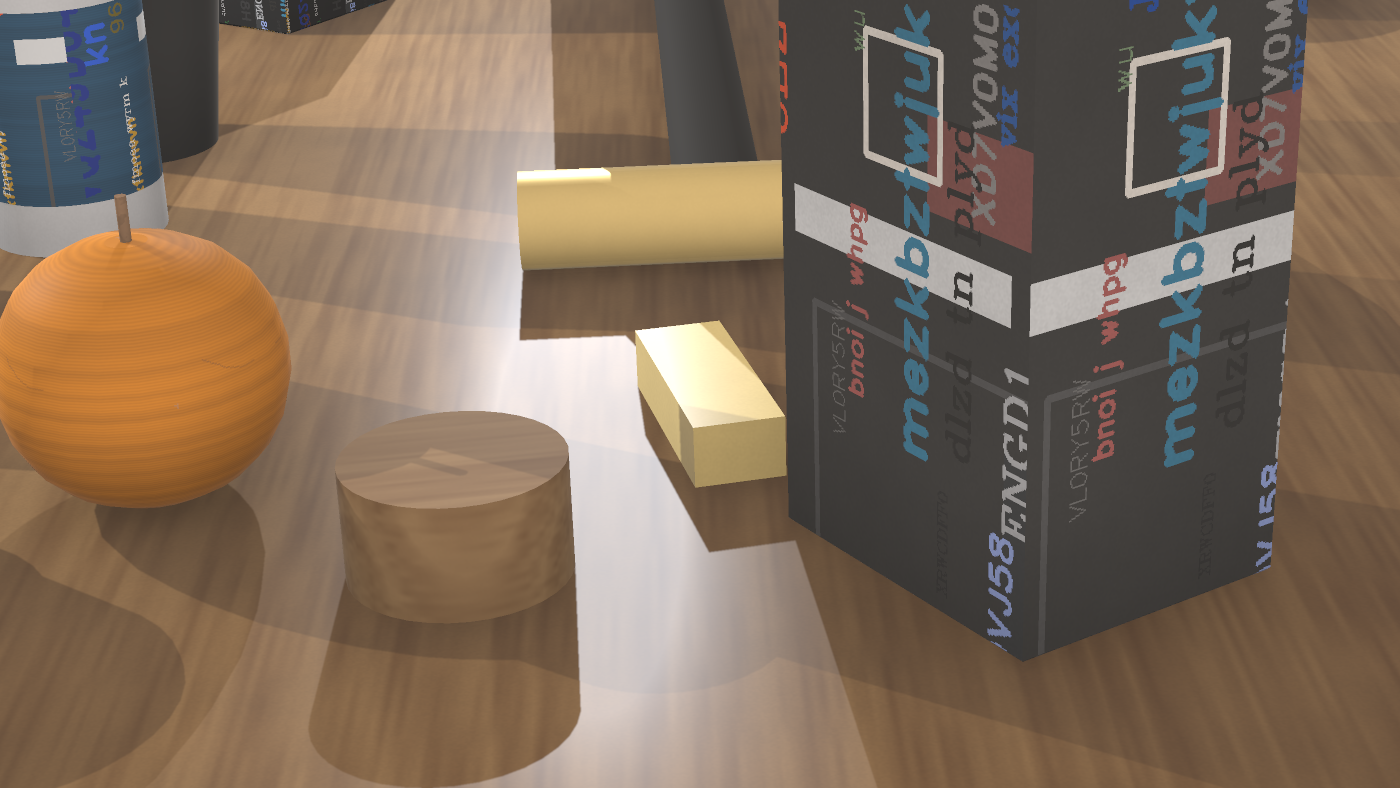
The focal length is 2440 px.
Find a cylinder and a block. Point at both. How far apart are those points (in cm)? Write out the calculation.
Cylinder: at (456, 516), depth ≈ 47.3 cm
Block: at (710, 404), depth ≈ 54.1 cm
Gap across the image ≈ 5.4 cm
Depth gap = 54.1 − 47.3 = 6.8 cm
Straight-line distance = √(gap across the image² + depth gap²) = √(5.4² + 6.8²) = 8.7 cm
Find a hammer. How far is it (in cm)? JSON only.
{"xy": [667, 201], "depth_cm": 65.1}
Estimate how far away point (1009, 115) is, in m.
0.423
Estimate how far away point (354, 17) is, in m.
0.928
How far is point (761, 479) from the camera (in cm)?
53.8
